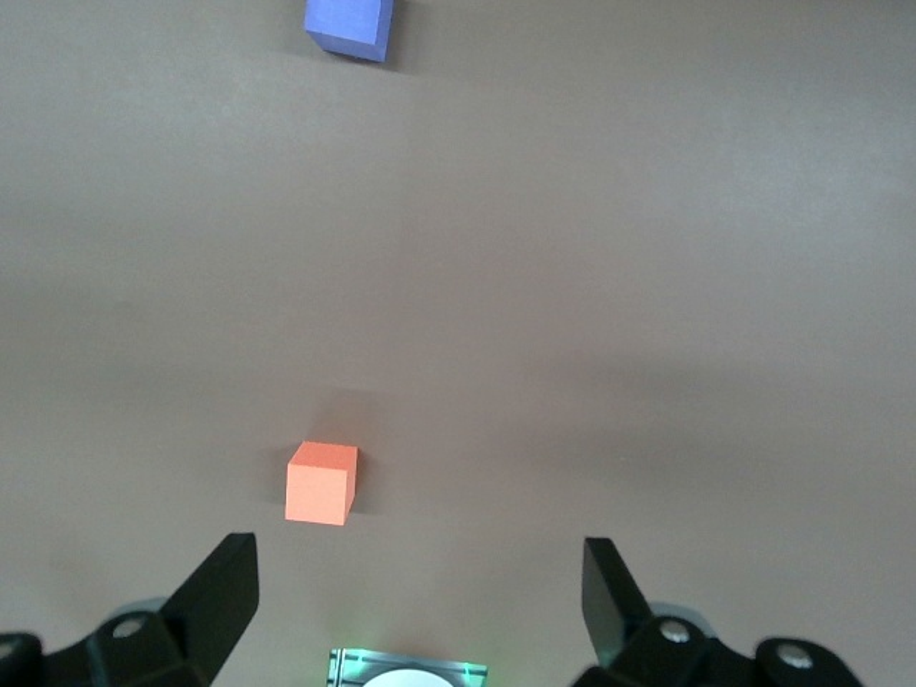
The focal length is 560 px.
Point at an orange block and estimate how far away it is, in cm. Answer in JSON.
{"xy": [322, 468], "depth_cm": 55.8}
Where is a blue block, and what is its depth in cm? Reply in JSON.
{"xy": [348, 27], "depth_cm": 45.3}
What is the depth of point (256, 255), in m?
0.56
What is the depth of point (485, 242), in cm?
55.9
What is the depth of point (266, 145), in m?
0.53
